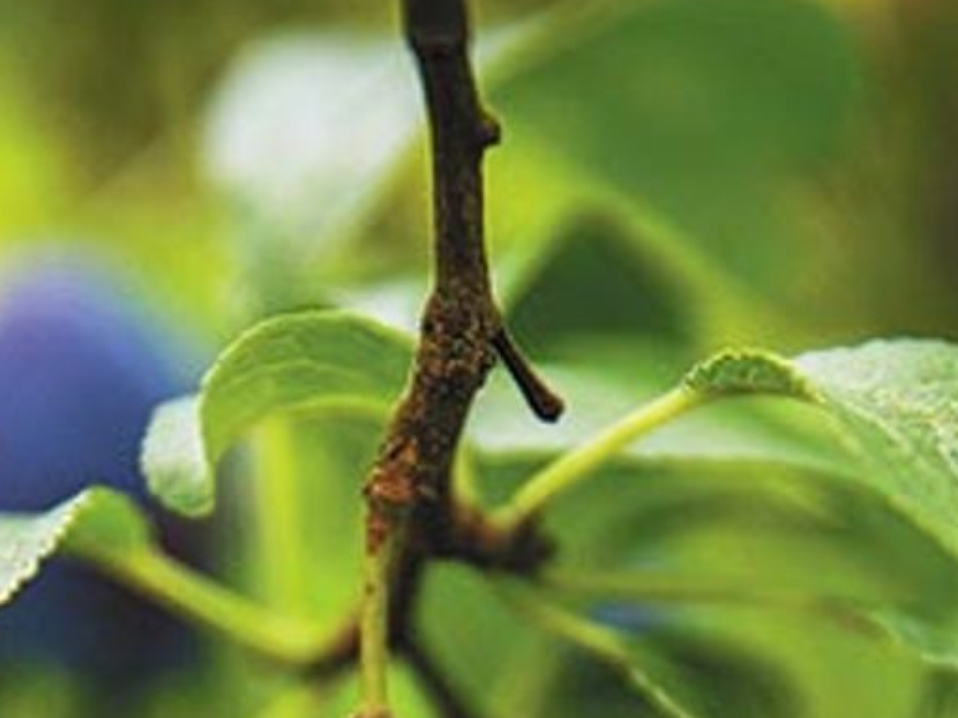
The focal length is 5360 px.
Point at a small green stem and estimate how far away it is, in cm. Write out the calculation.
Pixel: (709, 595)
Edges: (540, 580), (880, 625)
Size in pixels = sqrt((880 - 540)**2 + (625 - 580)**2) = 343 px
True size ~ 2.4 cm
Distance = focal length * true size / size in pixels = 5360 * 2.4 / 343 = 37.5 cm
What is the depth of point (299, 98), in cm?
46.0
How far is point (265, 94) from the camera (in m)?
0.464
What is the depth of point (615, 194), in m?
0.442
